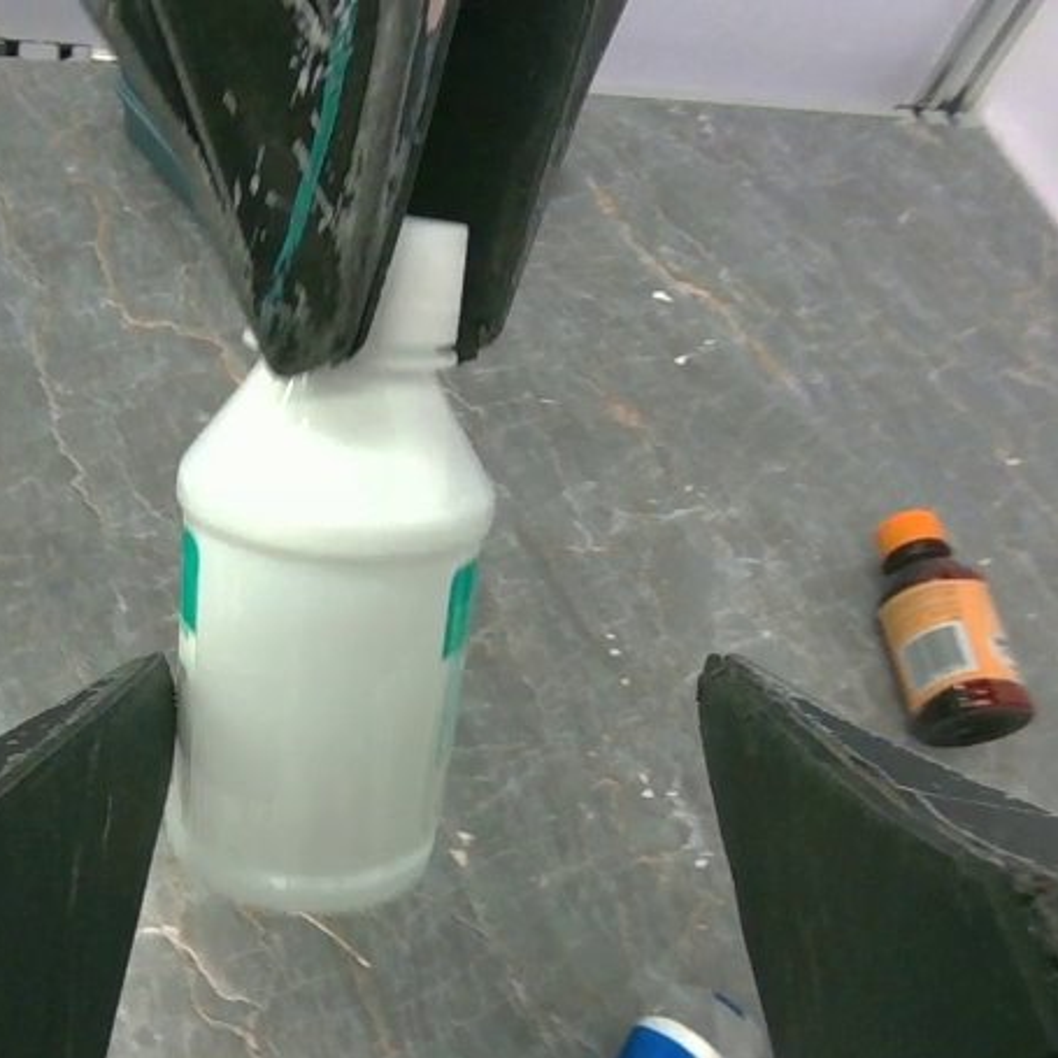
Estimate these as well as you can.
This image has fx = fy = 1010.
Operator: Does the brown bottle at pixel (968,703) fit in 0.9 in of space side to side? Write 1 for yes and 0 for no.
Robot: 0
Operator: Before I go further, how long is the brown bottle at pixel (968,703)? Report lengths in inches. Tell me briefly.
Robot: Around 4.0 in, longest side.
